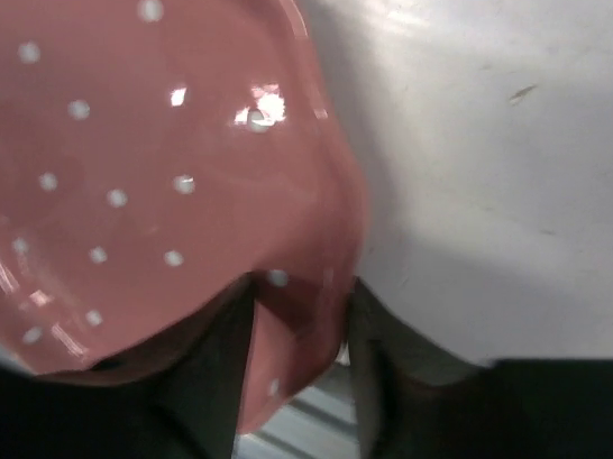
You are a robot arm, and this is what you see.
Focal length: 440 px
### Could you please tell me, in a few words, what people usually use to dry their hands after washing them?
A towel

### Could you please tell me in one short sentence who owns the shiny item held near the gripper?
I'm afraid the photo can't tell me who owns it.

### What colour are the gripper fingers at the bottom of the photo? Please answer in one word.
Black

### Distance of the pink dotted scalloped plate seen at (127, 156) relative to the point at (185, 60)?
Around 42 mm.

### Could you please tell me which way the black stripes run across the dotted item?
It has pale dots, not stripes.

